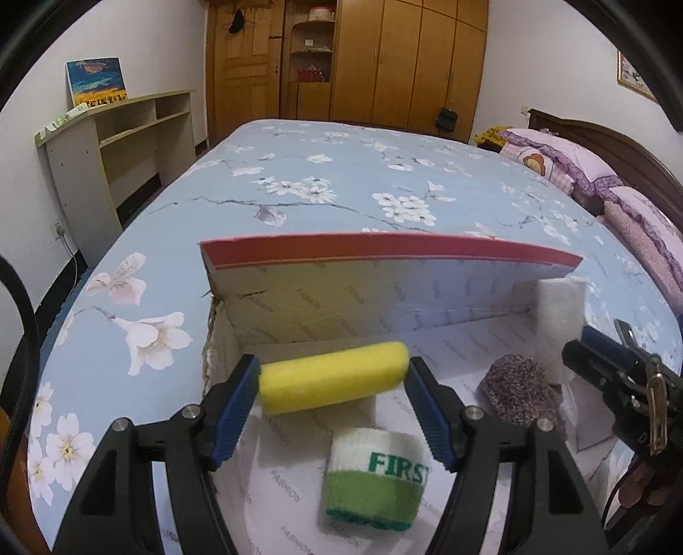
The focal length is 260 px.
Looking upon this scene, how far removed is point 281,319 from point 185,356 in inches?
2.99

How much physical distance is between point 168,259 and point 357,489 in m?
0.252

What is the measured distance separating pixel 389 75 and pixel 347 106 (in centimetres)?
56.2

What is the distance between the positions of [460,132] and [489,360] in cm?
310.3

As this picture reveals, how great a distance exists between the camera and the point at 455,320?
193 mm

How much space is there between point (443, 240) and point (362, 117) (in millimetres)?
2739

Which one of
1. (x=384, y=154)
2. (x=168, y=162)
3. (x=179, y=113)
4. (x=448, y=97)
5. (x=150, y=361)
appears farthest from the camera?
(x=448, y=97)

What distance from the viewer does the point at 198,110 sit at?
215.3 centimetres

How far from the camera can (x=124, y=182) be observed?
3.929 ft

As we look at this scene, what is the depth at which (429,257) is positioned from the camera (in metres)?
0.127

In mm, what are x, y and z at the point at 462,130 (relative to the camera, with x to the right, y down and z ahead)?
(1489, -1816, 2263)

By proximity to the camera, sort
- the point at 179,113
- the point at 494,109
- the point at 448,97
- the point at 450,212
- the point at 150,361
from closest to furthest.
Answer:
the point at 150,361
the point at 450,212
the point at 179,113
the point at 494,109
the point at 448,97

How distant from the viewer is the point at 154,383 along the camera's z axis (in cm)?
13.7

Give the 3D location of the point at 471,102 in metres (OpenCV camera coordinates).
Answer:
(1.569, -2.104, 2.010)

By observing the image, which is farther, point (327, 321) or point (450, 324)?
point (450, 324)

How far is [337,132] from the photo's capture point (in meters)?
0.792

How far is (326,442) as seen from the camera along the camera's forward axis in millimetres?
131

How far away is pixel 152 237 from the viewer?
26.3 cm

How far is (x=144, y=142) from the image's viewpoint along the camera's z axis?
4.163 feet

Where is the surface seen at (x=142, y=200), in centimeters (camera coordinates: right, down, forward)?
(-137.9, -66.6, 146.6)

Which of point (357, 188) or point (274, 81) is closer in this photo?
point (357, 188)

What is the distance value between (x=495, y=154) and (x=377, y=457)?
154.4 cm
